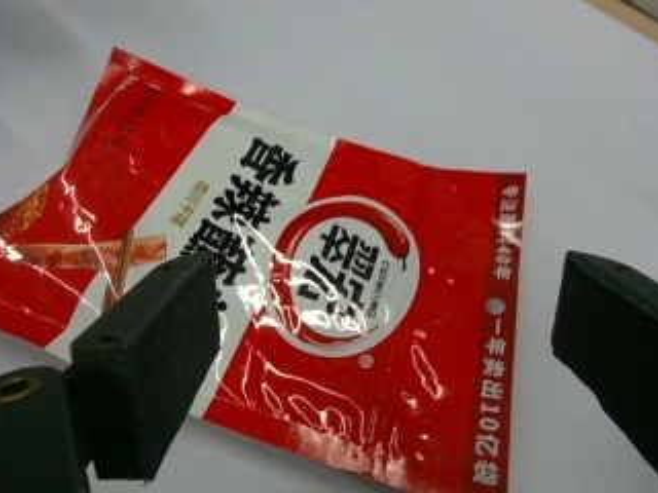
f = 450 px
Is point (188, 339) more than 1 inch from where the picture was taken?
Answer: yes
In the actual world, the pouch at pixel (325, 245) is how far from point (554, 378)? Roughly is fine. Say it as you would aloud.
Answer: four inches
what is distance of point (476, 333) to the camera
Roughly is fine. Say it as you would aloud.
Answer: seven inches
the depth at the pouch at pixel (325, 245)? Roughly is fine. Say it as you would aloud.
Answer: eight inches
